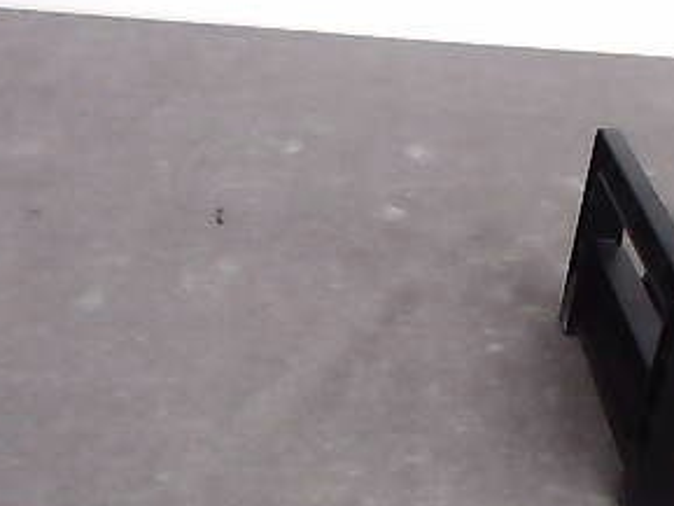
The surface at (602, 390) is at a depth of 36.1 centimeters.
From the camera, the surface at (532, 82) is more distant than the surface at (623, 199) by 32.2 centimeters.
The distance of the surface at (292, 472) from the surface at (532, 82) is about 40.5 centimeters.
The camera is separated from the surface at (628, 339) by 32.6 centimeters.
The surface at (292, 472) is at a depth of 31.9 centimeters.
